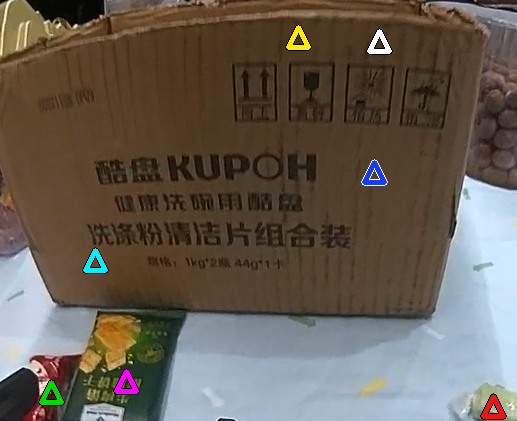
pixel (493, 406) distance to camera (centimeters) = 15.7
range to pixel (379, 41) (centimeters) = 15.0
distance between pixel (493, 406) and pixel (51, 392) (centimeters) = 20.9
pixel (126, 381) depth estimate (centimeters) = 19.4
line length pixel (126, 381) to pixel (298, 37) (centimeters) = 16.4
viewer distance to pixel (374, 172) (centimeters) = 17.8
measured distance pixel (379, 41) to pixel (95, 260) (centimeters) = 17.7
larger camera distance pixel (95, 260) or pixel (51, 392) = pixel (95, 260)
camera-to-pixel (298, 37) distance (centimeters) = 15.5
